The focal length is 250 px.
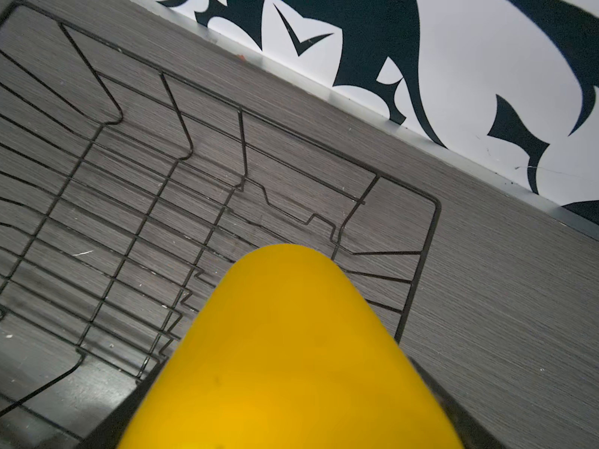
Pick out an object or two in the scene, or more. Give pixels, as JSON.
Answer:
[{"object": "yellow mug", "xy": [285, 350]}, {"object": "black wire dish rack", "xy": [434, 217]}]

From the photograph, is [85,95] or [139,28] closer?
[85,95]

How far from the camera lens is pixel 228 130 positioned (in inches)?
13.74

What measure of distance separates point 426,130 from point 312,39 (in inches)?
8.15

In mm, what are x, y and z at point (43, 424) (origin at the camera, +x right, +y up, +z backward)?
(-289, -212, -265)

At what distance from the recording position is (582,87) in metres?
0.267

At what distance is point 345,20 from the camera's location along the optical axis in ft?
1.002

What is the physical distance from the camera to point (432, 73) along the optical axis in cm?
31.6

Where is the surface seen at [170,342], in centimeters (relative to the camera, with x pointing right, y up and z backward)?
(-15.4, -13.1, -28.9)

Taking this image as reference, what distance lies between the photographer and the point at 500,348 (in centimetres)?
33.3

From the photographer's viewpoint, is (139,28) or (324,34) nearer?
(324,34)

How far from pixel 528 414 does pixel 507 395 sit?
0.030 metres

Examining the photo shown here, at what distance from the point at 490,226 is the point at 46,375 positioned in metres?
0.587

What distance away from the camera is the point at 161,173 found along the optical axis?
326 mm

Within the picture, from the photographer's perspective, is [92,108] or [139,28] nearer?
[92,108]

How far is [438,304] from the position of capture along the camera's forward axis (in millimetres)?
336

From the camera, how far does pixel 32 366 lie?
0.273m

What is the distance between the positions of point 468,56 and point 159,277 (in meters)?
0.426
